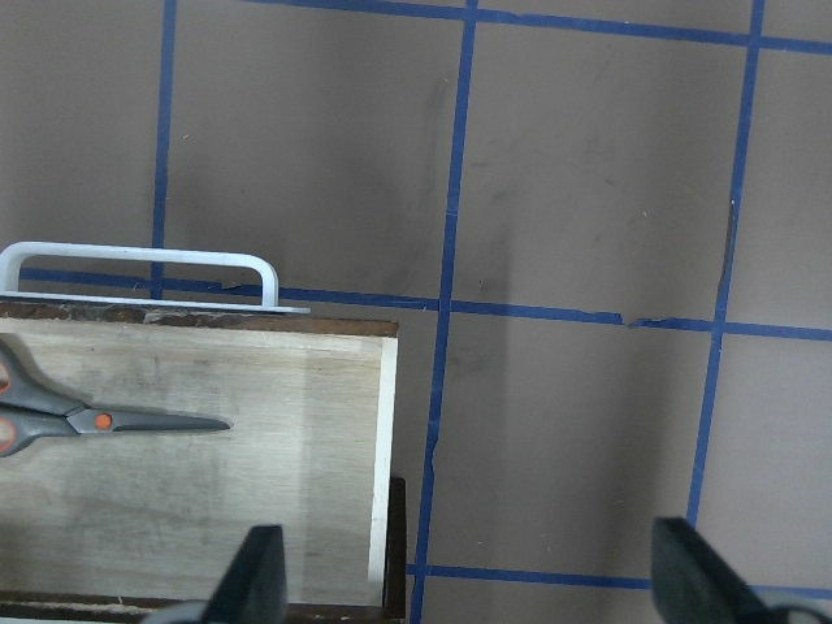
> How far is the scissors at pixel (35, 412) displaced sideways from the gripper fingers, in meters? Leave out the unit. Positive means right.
-0.263
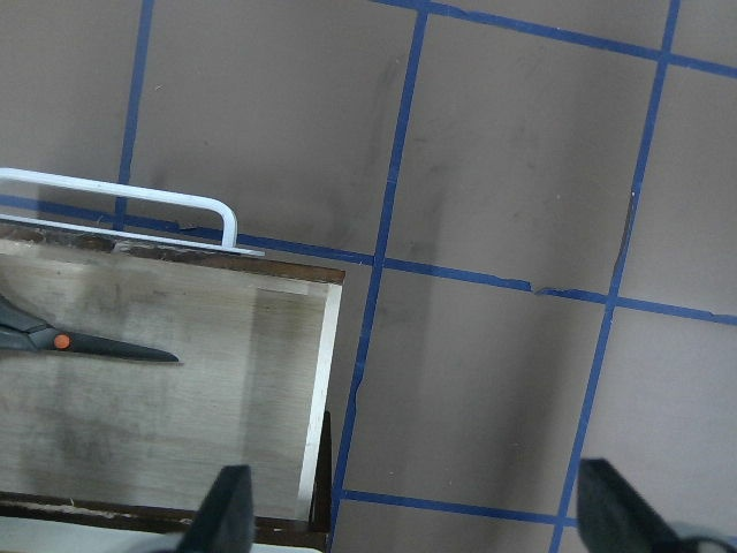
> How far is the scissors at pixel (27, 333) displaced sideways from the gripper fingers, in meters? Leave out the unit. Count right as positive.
-0.258
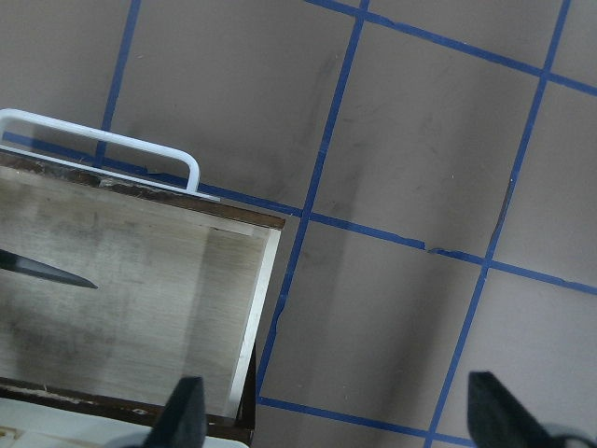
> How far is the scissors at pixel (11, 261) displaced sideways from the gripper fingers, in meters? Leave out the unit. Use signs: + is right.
-0.264
